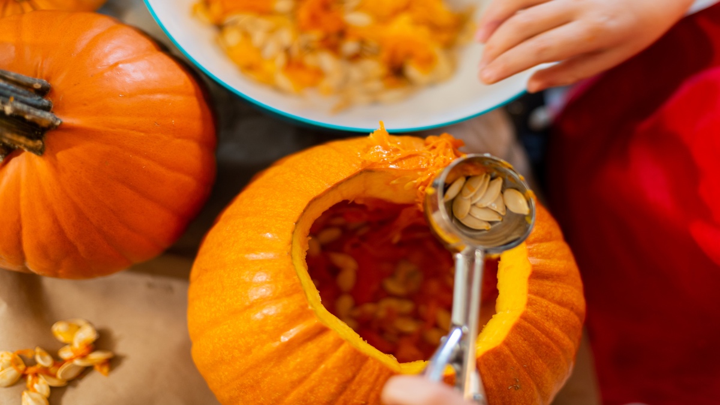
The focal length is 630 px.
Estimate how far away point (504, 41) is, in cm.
38.6
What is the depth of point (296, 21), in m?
0.43
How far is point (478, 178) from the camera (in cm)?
33.6
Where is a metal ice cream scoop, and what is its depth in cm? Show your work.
Location: (474, 249)
Edge pixels: (456, 387), (486, 154)
Span in pixels = sqrt((486 - 456)**2 + (387 - 154)**2) = 235 px
Actual span ~ 11.9 cm
Distance = focal length * actual span / span in pixels = 630 * 11.9 / 235 = 31.9 cm
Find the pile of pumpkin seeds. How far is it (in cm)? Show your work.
Location: (483, 200)
Edge pixels: (443, 197), (528, 205)
Span in pixels = sqrt((528 - 443)**2 + (205 - 197)**2) = 85 px
Actual span ~ 4.5 cm
Distance = focal length * actual span / span in pixels = 630 * 4.5 / 85 = 33.4 cm
